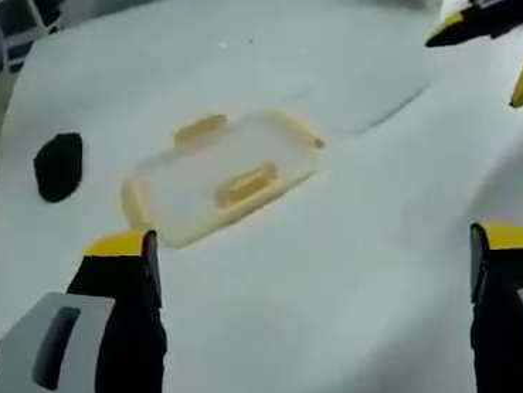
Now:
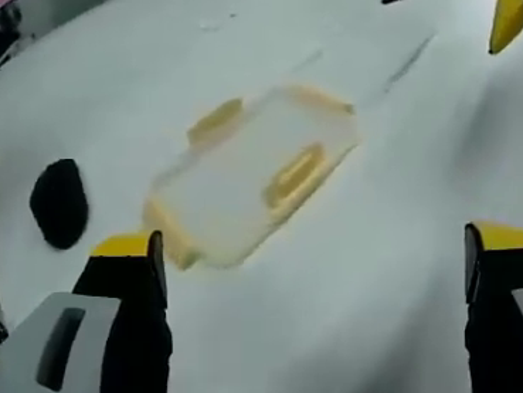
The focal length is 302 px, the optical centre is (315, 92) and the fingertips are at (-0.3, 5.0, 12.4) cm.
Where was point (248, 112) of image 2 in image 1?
[231, 128]
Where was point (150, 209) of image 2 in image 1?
[128, 187]
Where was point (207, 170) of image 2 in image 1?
[182, 168]
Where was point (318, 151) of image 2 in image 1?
[271, 170]
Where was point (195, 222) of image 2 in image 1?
[158, 205]
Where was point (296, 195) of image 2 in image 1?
[247, 203]
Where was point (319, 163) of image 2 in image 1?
[272, 181]
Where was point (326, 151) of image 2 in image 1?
[280, 172]
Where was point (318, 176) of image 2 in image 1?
[270, 192]
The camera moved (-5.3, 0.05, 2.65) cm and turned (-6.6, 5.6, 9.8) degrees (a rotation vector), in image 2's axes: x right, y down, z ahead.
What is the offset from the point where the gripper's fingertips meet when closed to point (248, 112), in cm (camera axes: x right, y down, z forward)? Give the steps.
Same point in image 1: (231, 128)
Lens distortion: small
Without the rotation = (231, 128) rotated by (6.6, -5.6, -9.8) degrees = (204, 110)
Parallax in x = 204 - 248 = -44 px
Pixels from centre = 204 - 315 = -111 px
Depth = (focal length × move right - pixels from centre × move ahead) / parallax = (302 × (-5.3) - (-111) × 2.65) / (-44) = (-1600.6 - (-294.15)) / (-44) = -1306.45 / (-44) = 29.7 cm
Right of the camera = (x - centre x) × depth / focal length = (248 - 315) × 29.7 / 302 = -6.6 cm
Down from the camera = (y - centre y) × depth / focal length = (112 - 92) × 29.7 / 302 = 2.0 cm
Offset = (right, down, depth) - fingertips = (-6.6, 2.0, 29.7) - (-0.3, 5.0, 12.4) = (-6.3, -3.0, 17.3) cm
Is that point where the fingertips would close? no
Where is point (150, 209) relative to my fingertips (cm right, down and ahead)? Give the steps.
Same point in image 1: (128, 187)
Lens distortion: too large to triangulate
Estimated depth ≈ 20.4 cm
Right of the camera ≈ -13.3 cm
Down from the camera ≈ 9.4 cm
Offset = (right, down, depth) - fingertips = (-13.3, 9.4, 20.4) - (-0.3, 5.0, 12.4) = (-13.0, 4.4, 8.0) cm
Is that point where the fingertips would close? no
